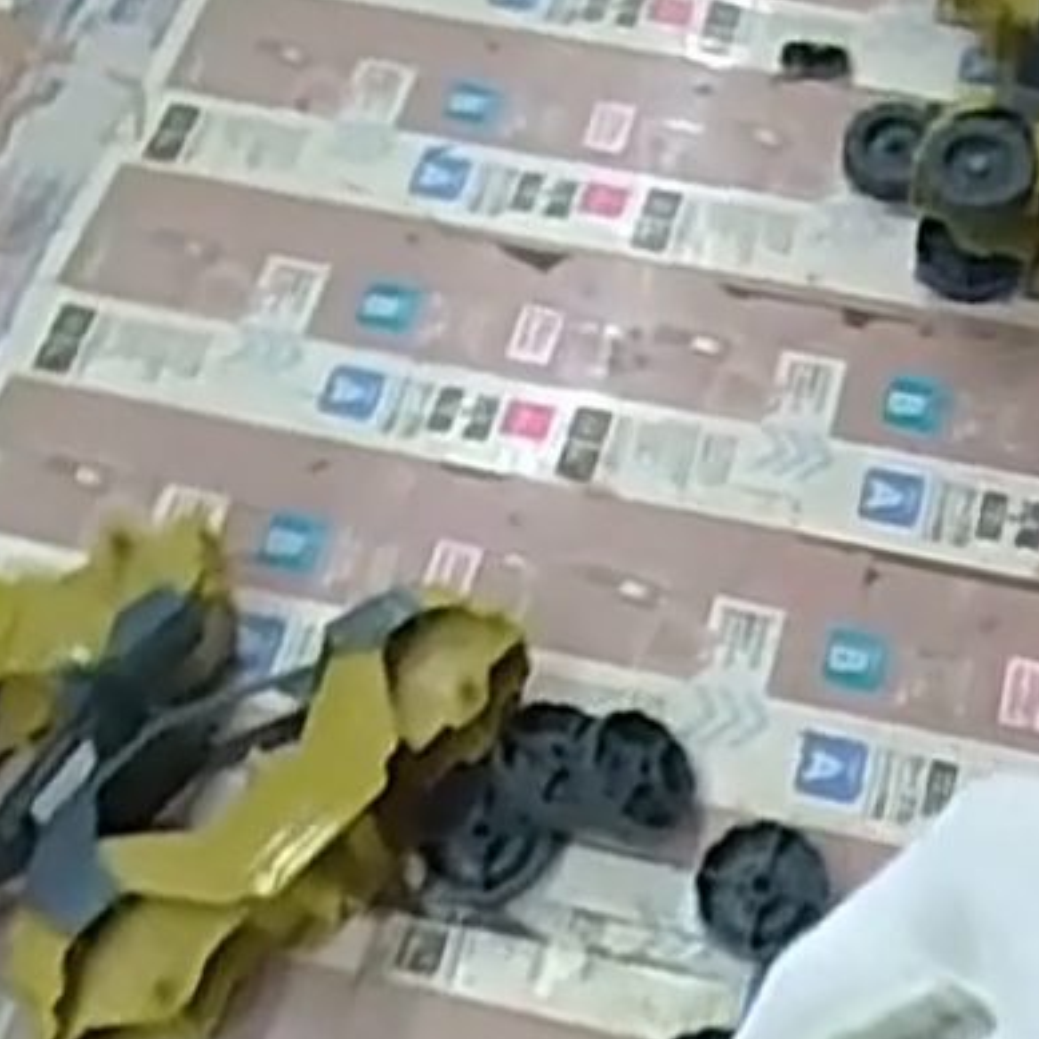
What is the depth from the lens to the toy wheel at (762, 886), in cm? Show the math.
Opposite edges: (707, 938), (812, 842)
Real size across the view ≈ 4.1 cm
Size in the image = sqrt((812 - 707)^2 + (938 - 842)^2) = 142 px
Focal length ≈ 2000 px
Distance from the camera = focal length * real size / size in the image = 2000 * 4.1 / 142 = 57.7 cm
